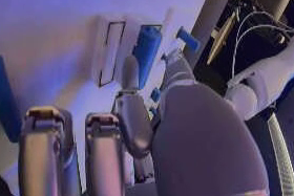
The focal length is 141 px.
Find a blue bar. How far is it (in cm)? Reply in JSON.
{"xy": [146, 52], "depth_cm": 14.2}
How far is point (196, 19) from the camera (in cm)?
31.0
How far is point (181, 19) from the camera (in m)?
0.230
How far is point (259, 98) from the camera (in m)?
0.333
